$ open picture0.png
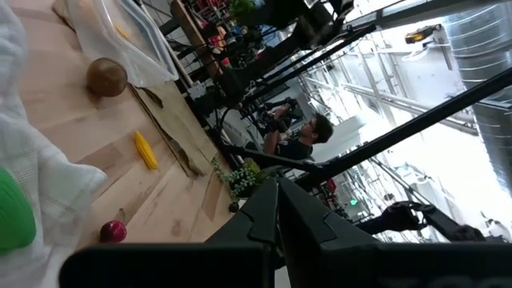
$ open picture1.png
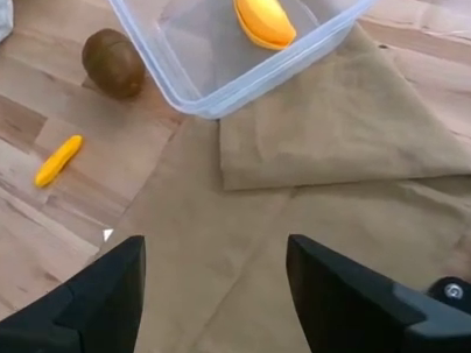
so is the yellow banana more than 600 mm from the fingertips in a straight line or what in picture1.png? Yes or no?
No.
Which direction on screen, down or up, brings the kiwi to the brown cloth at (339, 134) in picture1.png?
Down.
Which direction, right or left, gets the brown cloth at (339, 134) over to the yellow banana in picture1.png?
Left.
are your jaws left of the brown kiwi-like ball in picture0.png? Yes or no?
No.
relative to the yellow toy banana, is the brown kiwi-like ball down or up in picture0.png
Up.
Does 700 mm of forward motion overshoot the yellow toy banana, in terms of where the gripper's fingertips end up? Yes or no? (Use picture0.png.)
Yes.
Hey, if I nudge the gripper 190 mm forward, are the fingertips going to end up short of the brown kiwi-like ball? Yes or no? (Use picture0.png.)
Yes.
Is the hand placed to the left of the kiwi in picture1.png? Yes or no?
No.
